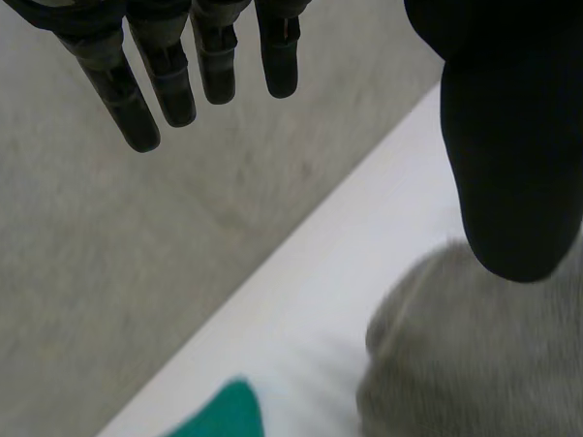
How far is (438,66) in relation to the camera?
91.8cm

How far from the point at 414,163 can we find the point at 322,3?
40.2 centimetres

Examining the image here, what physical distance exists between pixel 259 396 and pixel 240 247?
0.335 metres

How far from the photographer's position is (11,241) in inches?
21.22

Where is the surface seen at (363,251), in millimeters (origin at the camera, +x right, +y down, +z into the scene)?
(94, 43, 496)

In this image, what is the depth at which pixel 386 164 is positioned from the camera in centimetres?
70.3

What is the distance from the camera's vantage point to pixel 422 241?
0.427 meters

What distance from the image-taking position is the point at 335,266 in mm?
512

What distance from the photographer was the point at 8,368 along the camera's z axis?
21.15 inches

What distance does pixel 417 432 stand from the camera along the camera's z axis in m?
0.255

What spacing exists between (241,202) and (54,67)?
0.355 metres

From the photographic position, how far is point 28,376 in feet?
1.798

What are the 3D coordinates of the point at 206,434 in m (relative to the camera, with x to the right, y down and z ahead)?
(-0.084, 0.213, 0.368)

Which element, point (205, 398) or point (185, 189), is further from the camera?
point (185, 189)

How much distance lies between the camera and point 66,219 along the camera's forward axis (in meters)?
0.571

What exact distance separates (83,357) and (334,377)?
437mm

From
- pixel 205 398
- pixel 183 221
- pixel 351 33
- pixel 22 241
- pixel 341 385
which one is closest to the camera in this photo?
pixel 341 385

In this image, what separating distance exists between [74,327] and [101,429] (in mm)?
171

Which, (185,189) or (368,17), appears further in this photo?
(368,17)

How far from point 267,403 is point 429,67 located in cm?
83.6

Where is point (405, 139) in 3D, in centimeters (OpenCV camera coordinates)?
(22.3, -15.6, 74.9)

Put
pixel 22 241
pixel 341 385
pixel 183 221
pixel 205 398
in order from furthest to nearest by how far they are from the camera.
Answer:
pixel 183 221, pixel 22 241, pixel 205 398, pixel 341 385

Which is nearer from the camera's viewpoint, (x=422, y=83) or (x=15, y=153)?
(x=15, y=153)
